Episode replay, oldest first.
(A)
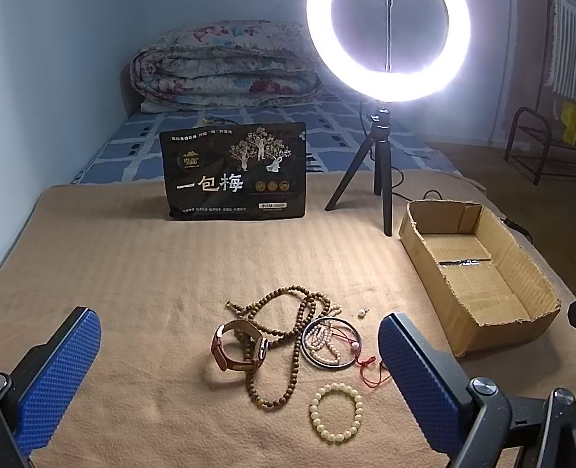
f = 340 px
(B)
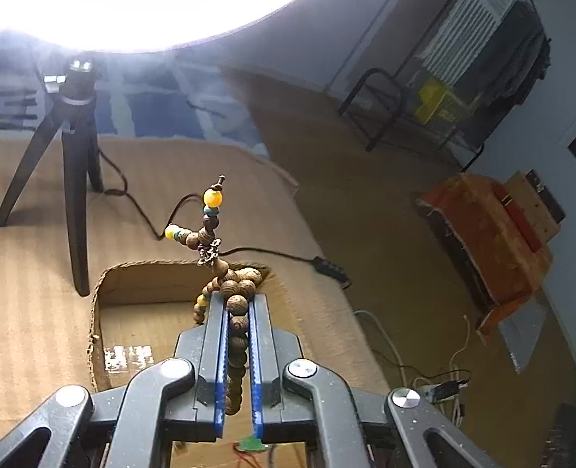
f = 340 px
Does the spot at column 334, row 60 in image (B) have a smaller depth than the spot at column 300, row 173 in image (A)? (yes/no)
No.
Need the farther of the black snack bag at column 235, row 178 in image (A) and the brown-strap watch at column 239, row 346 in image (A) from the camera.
The black snack bag.
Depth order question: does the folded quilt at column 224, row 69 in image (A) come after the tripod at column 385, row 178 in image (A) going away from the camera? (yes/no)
Yes.
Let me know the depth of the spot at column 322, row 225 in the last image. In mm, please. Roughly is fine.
~1128mm.
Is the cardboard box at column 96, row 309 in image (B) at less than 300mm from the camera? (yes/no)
Yes.
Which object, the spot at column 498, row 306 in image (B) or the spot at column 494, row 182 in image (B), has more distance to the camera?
The spot at column 494, row 182 in image (B).
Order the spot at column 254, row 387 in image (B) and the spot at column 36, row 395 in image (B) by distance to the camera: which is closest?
The spot at column 254, row 387 in image (B).
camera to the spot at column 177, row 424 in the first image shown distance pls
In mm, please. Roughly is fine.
~276mm.
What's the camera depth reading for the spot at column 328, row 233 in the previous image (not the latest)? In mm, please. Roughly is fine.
~555mm.
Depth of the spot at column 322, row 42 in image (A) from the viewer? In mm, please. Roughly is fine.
~427mm.
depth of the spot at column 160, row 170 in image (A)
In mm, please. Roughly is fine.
~731mm.
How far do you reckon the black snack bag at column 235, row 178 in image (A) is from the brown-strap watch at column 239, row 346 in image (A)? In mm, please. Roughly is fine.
~288mm.
